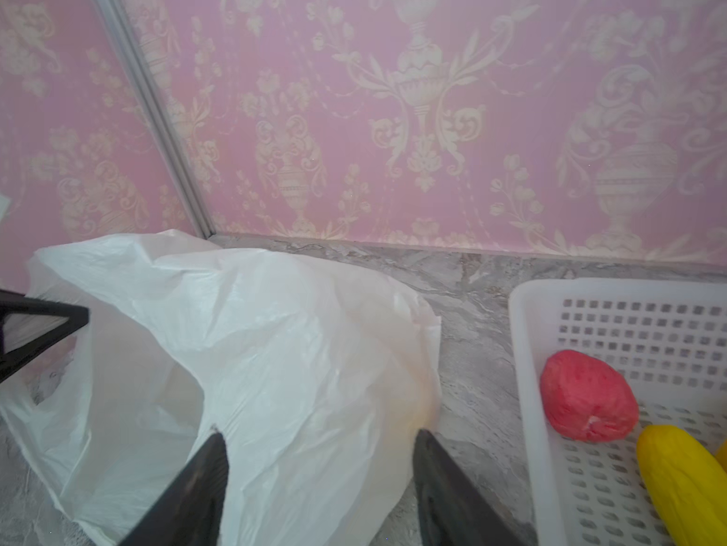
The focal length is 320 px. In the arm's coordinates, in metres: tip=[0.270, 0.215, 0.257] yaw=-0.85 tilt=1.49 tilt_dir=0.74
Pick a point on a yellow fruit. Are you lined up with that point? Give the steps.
Yellow fruit: at (693, 484)
Where the gripper would land if it went straight down: below the image
Gap right in the image: about 0.224 m
Gap up in the image: about 0.057 m
Image right, in the arm's axes = (cos(yaw), sin(yaw)) = (cos(-0.85), sin(-0.85)) = (0.660, -0.751)
Image up, in the arm's axes = (-sin(yaw), cos(yaw)) = (0.751, 0.660)
Move = gap right * image right + gap up * image up = 0.224 * (0.660, -0.751) + 0.057 * (0.751, 0.660) = (0.191, -0.131) m
New position = tip + move = (0.270, 0.215) + (0.191, -0.131) = (0.461, 0.084) m
Length of the move = sqrt(0.191^2 + (-0.131)^2) = 0.232 m
Lined up (within 0.02 m)? 0.232 >= 0.02, so no
